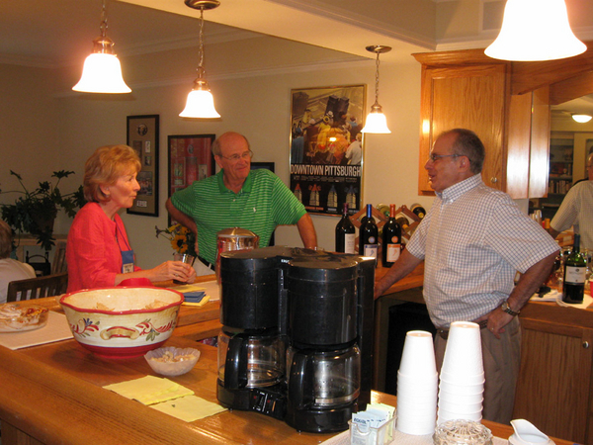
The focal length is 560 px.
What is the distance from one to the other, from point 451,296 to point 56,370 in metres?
1.64

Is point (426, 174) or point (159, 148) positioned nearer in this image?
point (426, 174)

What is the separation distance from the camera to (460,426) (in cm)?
103

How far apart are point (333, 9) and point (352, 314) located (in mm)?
2343

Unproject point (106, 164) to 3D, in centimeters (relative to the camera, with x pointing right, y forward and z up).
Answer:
(-82, 243, 25)

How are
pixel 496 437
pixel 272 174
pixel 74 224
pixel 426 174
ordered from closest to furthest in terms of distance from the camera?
pixel 496 437 < pixel 74 224 < pixel 272 174 < pixel 426 174

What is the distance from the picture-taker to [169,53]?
19.5ft

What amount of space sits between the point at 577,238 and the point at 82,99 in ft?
20.0

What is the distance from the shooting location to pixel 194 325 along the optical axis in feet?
7.13

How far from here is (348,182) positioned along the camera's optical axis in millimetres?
4641

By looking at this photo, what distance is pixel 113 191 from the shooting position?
95.6 inches

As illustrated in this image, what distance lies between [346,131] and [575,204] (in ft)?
6.05

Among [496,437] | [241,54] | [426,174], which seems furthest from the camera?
[241,54]

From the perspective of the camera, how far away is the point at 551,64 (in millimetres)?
3621

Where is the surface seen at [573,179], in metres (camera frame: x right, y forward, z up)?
(2.13, 4.31, 0.33)

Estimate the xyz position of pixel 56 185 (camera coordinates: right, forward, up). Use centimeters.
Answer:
(-312, 730, 48)

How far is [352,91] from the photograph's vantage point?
15.0 feet

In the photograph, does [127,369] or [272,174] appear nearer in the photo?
[127,369]

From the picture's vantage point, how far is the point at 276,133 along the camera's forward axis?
5.09 m

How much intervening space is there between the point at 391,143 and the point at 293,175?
971 mm

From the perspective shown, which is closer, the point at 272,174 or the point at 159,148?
the point at 272,174

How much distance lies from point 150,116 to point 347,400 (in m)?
5.42

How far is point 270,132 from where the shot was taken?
514cm
